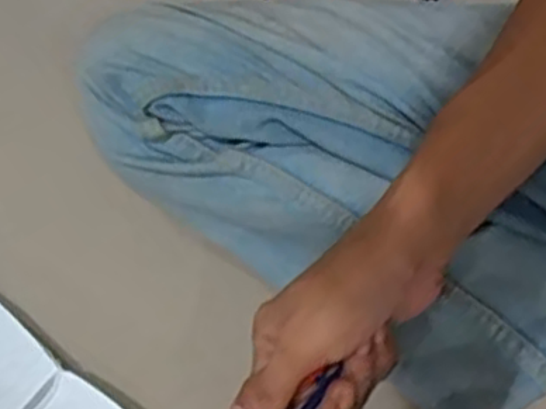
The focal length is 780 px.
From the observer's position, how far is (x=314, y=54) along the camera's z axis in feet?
1.44

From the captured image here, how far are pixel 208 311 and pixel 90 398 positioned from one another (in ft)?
0.30

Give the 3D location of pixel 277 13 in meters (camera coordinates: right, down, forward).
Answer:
(0.003, -0.113, 0.456)

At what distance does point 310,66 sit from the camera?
43.6cm

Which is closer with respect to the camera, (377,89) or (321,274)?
(321,274)

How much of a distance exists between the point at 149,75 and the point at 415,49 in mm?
153

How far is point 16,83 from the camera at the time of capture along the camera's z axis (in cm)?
62.1

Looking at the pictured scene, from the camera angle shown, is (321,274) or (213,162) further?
(213,162)

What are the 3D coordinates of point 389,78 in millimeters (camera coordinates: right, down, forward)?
(66, -72, 437)

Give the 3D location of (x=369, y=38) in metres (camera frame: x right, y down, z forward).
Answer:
(0.056, -0.097, 0.447)

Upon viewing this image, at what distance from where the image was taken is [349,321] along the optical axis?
0.37 metres

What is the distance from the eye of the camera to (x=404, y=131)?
0.43m

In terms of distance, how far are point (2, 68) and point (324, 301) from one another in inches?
14.99

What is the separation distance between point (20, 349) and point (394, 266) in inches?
8.72

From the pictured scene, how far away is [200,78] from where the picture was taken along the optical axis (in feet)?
1.44

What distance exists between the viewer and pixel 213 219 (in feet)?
1.55

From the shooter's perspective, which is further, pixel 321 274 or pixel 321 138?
pixel 321 138

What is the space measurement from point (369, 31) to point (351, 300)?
16.8 cm

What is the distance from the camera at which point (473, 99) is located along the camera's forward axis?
1.258ft

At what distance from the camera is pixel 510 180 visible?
1.292 ft

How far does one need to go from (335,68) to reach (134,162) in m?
0.13
